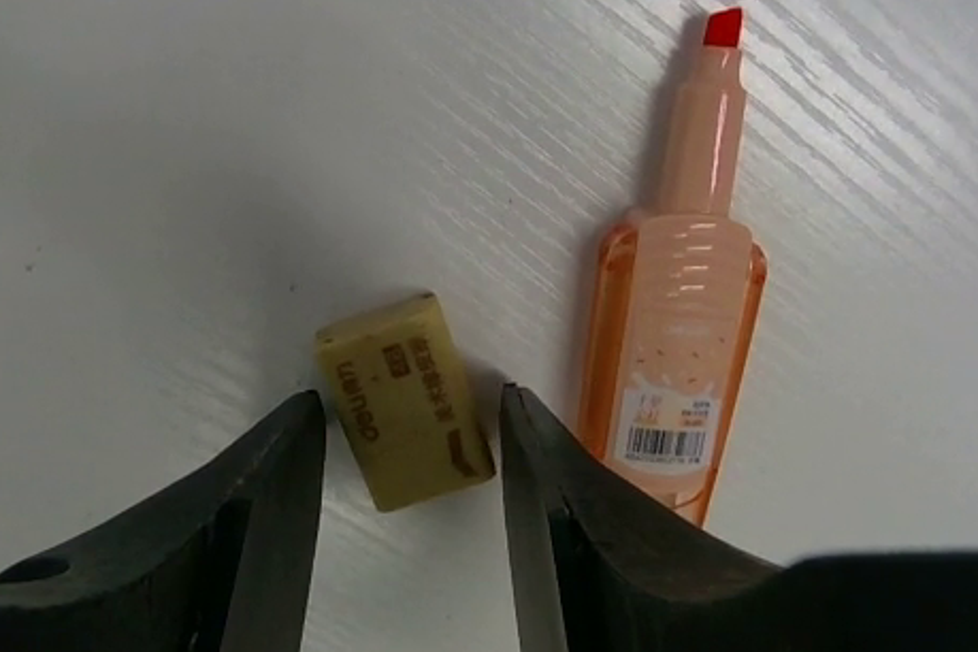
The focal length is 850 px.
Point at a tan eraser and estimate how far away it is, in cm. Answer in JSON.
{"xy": [405, 393], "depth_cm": 14.0}
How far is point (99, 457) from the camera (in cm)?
15.1
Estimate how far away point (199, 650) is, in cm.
7.5
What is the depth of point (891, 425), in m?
0.155
